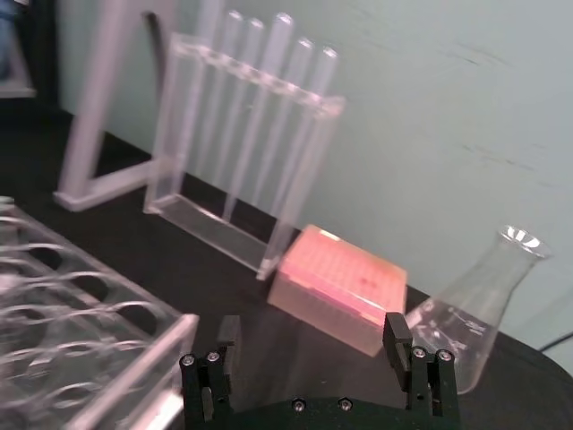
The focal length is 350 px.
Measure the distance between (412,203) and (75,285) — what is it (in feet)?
1.967

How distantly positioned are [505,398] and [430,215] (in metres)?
0.403

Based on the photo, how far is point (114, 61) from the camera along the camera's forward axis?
0.316 metres

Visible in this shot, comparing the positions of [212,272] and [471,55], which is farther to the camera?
[471,55]

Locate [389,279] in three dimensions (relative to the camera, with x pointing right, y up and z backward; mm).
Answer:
(102, -63, -346)

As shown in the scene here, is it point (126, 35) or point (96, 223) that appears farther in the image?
point (96, 223)

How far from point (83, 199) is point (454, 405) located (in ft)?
1.214

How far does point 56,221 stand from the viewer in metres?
0.348

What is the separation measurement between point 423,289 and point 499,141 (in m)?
0.342

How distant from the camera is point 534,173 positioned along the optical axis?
604mm

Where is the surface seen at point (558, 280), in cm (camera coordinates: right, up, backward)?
(51.3, -12.3, -65.8)

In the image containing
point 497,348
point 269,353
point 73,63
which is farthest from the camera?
point 73,63

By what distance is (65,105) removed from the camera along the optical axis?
90.8 centimetres

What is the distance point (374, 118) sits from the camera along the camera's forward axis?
65.9 centimetres

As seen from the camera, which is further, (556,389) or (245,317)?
(556,389)

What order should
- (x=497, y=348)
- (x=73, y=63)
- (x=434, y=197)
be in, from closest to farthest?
(x=497, y=348)
(x=434, y=197)
(x=73, y=63)

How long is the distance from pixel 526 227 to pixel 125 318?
0.681 meters

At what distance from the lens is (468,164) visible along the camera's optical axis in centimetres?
63.5

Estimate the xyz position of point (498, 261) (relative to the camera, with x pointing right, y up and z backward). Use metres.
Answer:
(0.166, -0.036, -0.274)

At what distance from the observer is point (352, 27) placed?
613 millimetres

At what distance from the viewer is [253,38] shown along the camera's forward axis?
0.981 feet

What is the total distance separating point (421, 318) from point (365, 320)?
53mm

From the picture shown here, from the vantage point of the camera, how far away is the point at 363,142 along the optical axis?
2.245ft
